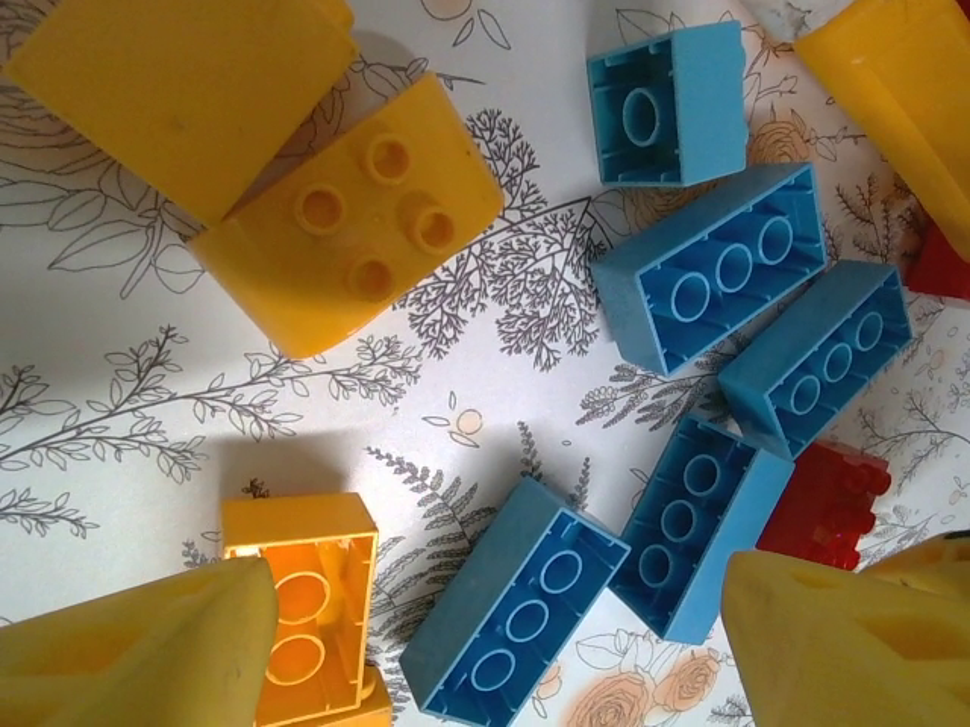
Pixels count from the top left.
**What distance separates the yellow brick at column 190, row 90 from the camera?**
The depth is 8.7 cm.

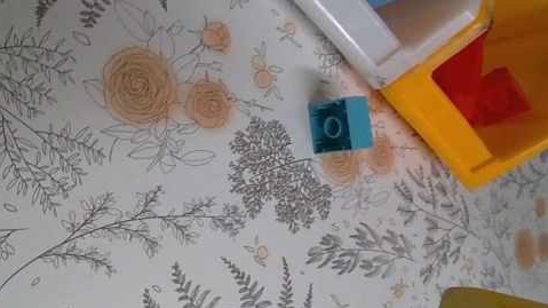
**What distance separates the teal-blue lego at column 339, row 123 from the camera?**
The depth is 26.9 cm.

